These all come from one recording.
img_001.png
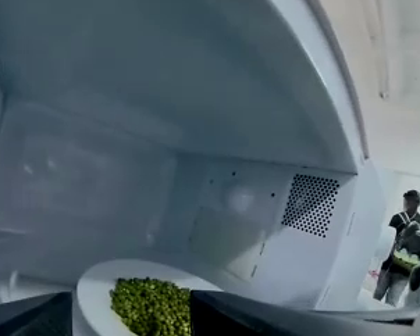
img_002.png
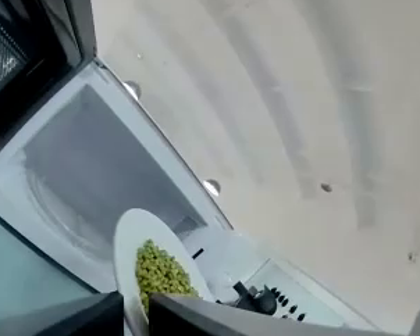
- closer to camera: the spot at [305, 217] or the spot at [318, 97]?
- Looks like the spot at [318, 97].
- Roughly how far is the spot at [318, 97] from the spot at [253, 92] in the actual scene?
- Best guess: 116.4 cm.
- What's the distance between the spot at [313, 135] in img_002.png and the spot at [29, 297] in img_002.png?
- That's roughly 417.5 cm.
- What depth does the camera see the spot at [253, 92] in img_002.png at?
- About 392.7 cm.
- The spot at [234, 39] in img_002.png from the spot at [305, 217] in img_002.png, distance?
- Around 393.0 cm.
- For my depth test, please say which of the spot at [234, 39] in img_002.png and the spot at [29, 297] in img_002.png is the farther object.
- That's the spot at [234, 39] in img_002.png.
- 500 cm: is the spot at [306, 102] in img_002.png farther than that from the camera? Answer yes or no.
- no
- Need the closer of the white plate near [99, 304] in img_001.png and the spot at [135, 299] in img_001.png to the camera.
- Going with the white plate near [99, 304] in img_001.png.
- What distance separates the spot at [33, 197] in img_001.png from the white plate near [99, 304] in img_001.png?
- About 19.2 cm.
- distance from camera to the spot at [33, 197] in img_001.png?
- It's about 21.1 cm away.
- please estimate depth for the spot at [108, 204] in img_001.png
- About 29.6 cm.
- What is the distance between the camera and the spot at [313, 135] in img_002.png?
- Roughly 374.9 cm.
